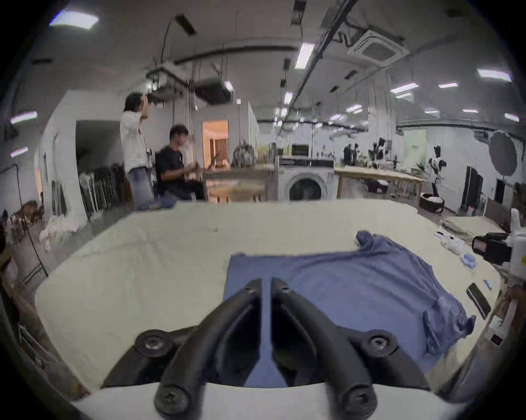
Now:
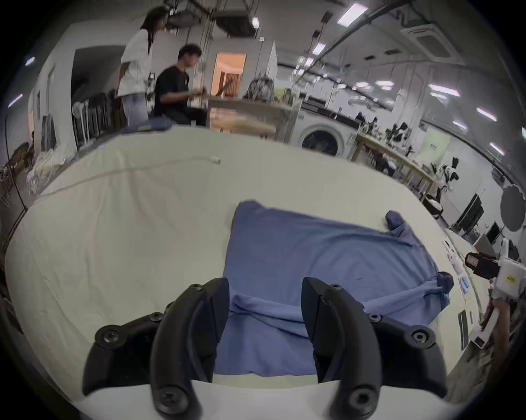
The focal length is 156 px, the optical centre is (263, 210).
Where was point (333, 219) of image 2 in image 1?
[304, 254]
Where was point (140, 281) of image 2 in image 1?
[169, 307]
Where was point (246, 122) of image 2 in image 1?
[239, 185]
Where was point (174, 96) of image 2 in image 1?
[172, 174]
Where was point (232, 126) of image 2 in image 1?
[227, 192]
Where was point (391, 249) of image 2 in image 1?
[362, 262]
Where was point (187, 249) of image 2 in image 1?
[199, 288]
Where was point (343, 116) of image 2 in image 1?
[317, 160]
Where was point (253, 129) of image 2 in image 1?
[245, 192]
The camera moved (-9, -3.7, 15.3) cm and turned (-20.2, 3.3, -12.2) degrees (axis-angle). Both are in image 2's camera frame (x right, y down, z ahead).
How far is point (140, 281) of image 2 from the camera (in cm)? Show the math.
Match in image 1: (169, 307)
Lens distortion: too large to triangulate
Estimated depth: about 17.7 cm
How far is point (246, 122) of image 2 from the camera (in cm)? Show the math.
Match in image 1: (239, 185)
Lens distortion: too large to triangulate
Estimated depth: about 159.3 cm
